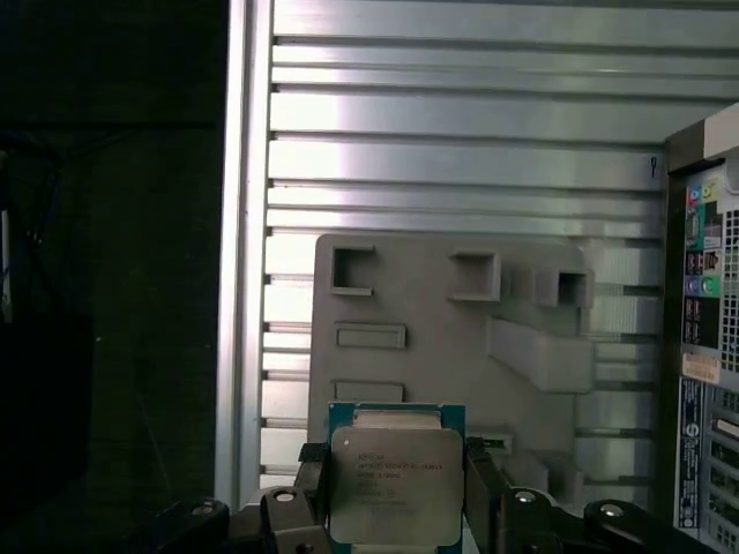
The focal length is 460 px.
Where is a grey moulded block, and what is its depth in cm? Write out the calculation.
Location: (555, 362)
Opposite edges: (533, 383), (545, 332)
Span in pixels = sqrt((545 - 533)^2 + (383 - 332)^2) = 52 px
Actual span: about 2.8 cm
Distance from the camera = focal length * actual span / span in pixels = 460 * 2.8 / 52 = 24.8 cm
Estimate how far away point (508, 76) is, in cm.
37.8
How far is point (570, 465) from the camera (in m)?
0.347
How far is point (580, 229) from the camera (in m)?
0.378
